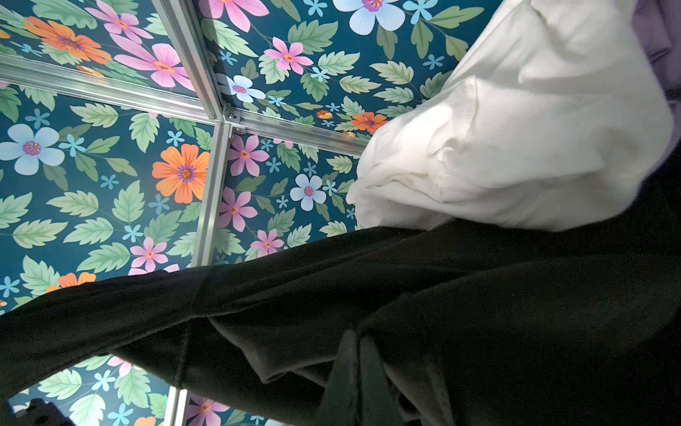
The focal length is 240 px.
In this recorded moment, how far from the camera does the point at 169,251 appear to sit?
1.580 ft

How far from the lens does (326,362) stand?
13.1cm

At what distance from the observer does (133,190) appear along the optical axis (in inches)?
18.48

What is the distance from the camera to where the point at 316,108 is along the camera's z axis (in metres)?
0.487

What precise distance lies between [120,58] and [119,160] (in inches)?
7.21

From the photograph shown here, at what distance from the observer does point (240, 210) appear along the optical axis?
536 millimetres

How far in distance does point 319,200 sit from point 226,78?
0.301 meters

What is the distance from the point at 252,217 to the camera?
54.4 centimetres

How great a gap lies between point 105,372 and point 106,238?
226mm

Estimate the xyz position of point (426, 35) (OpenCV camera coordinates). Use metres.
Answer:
(0.088, -0.200, 0.298)

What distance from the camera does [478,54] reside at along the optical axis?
193 mm

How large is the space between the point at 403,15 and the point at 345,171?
382 millimetres

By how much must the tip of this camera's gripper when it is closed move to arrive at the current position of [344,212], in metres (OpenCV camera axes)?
(-0.025, -0.035, 0.527)

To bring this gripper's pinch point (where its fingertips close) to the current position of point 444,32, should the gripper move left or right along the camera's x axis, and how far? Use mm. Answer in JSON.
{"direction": "right", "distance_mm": 110}

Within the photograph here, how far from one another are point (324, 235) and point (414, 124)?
45.4cm

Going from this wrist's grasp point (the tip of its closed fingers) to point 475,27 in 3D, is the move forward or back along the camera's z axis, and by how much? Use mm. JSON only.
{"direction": "forward", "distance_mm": 184}

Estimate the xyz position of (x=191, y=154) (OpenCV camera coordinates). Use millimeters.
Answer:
(-353, -105, 510)

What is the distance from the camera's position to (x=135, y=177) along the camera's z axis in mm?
472

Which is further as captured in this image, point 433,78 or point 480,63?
point 433,78

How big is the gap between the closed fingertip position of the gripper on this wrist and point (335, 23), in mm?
334

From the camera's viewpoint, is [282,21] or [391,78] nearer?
[282,21]

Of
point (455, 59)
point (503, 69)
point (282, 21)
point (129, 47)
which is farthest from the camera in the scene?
point (129, 47)

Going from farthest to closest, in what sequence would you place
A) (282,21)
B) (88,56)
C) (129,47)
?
(88,56)
(129,47)
(282,21)

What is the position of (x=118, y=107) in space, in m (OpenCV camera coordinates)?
(-0.472, -0.185, 0.472)

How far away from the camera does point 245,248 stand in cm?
53.5

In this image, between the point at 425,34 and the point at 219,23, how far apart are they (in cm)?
26.5

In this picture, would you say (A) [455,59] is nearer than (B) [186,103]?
Yes
